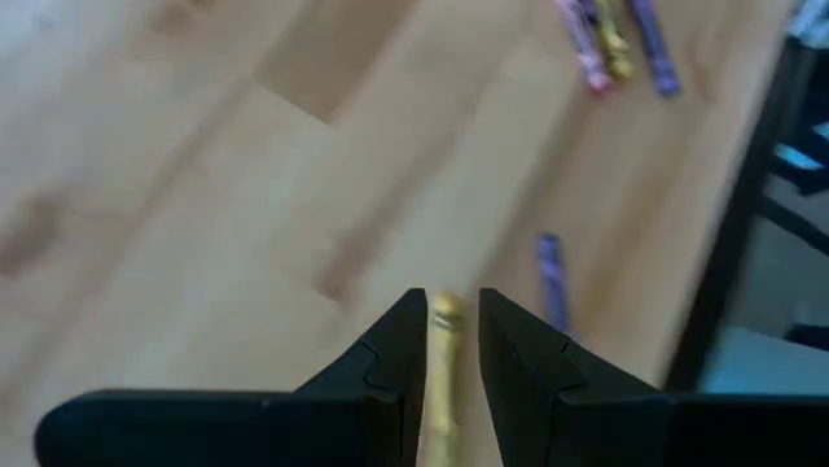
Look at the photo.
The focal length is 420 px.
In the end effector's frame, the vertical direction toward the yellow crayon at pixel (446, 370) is down.
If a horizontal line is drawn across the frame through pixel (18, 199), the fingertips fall below it.
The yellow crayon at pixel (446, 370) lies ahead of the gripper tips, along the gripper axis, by 4.5cm.
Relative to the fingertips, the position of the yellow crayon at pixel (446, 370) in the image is lower.
